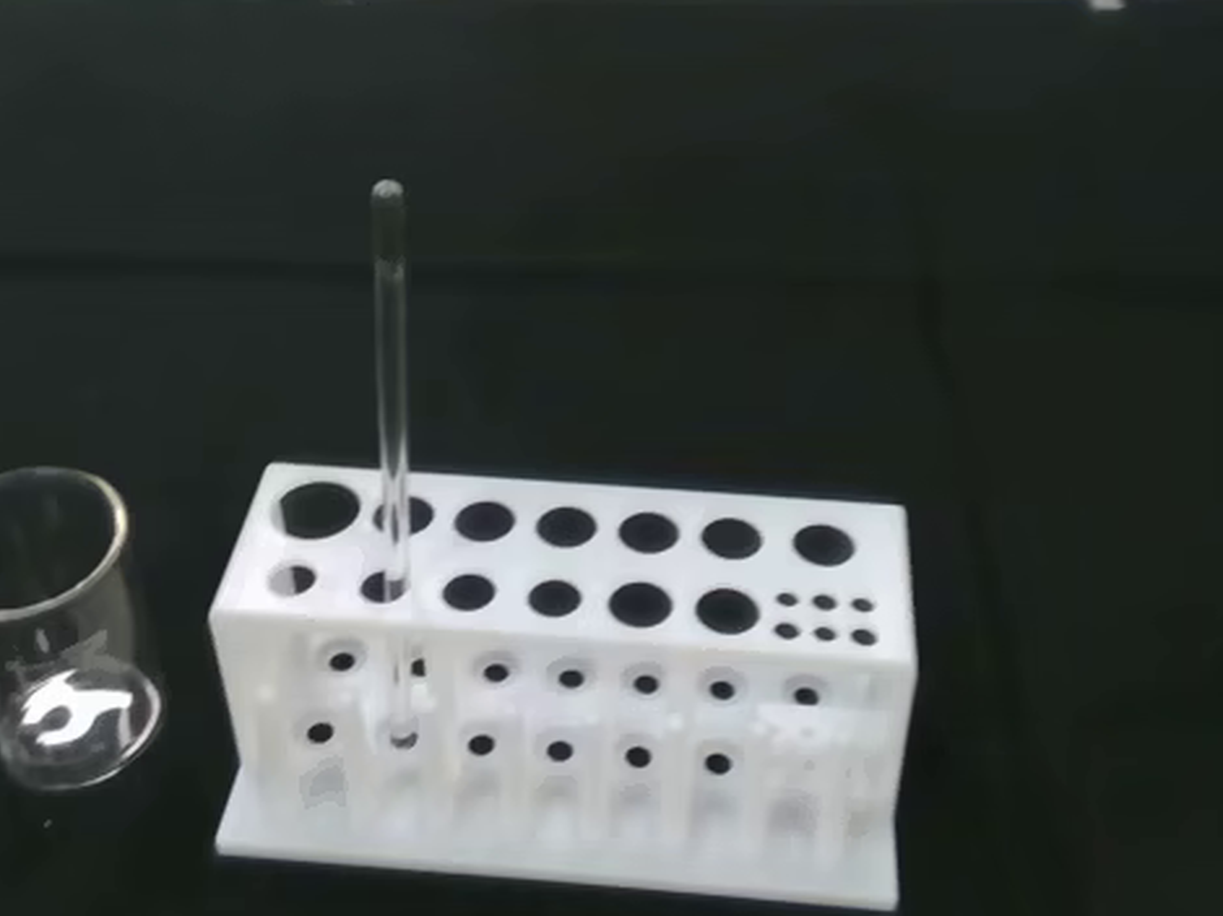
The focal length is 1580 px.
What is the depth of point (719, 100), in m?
0.94
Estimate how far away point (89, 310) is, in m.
0.77
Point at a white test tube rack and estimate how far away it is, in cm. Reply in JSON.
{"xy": [568, 703], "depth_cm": 52.6}
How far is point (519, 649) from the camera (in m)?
0.52
